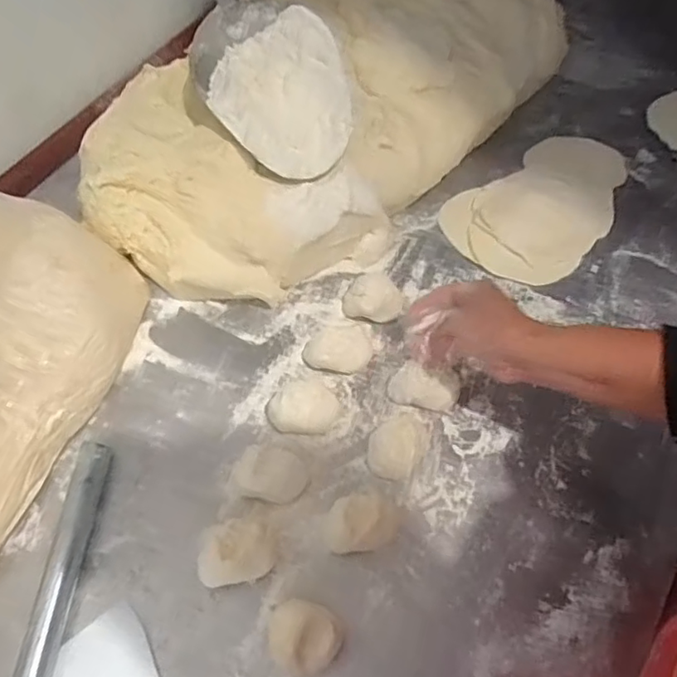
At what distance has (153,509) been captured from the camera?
50.5 centimetres

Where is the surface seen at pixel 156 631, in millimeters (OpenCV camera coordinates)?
(-148, 240, 457)

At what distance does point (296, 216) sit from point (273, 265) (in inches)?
2.13

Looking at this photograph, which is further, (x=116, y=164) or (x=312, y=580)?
(x=116, y=164)

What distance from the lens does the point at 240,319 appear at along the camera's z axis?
61.4 cm

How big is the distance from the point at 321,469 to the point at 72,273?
0.30 meters

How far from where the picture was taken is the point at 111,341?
559mm

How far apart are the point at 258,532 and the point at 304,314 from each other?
0.24 m

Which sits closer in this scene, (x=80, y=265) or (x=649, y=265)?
(x=80, y=265)

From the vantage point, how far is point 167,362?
1.919 feet

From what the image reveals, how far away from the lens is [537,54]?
77.6 centimetres

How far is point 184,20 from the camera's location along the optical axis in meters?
1.06

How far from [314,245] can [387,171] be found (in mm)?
119

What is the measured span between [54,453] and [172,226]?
0.24m

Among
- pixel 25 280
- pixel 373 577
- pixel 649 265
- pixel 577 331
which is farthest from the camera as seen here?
pixel 649 265

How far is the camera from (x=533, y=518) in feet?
1.69

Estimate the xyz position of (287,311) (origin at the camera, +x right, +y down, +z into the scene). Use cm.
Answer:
(-5.4, -2.6, 62.1)

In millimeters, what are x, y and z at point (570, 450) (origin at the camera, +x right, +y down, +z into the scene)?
(221, 108, 546)

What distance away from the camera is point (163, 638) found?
455 millimetres

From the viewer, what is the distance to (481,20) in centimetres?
71.3

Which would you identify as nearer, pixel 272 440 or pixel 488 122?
pixel 272 440

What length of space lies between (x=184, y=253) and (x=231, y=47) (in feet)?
0.82

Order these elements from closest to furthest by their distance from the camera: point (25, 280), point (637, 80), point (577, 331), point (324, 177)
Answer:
point (577, 331) → point (25, 280) → point (324, 177) → point (637, 80)
